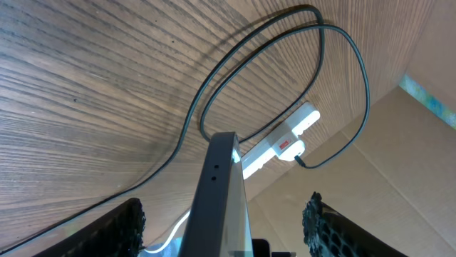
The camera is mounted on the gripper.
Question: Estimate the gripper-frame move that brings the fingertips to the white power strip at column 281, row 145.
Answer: right by 0.093 m, down by 0.135 m, forward by 0.286 m

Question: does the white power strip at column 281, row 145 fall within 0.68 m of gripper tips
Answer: yep

